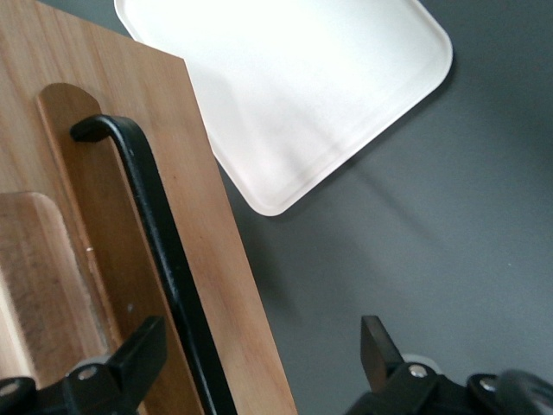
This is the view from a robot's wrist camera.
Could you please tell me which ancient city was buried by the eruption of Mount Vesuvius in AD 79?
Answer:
Pompeii was buried by that eruption, as was nearby Herculaneum.
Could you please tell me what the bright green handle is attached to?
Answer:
The handle is black; it's on a wooden piece.
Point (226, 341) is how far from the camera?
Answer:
Looks like 0.200 m.
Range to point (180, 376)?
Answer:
Its depth is about 0.153 m.
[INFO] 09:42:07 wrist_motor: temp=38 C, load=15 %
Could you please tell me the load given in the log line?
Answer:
15 %
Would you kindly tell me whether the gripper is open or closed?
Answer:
The gripper is open, with a wide gap between its two jaws.
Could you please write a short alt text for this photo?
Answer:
A robot gripper's view of a wooden panel and a pale, round-cornered object on a plain surface.
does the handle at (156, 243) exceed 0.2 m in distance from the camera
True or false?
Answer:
false
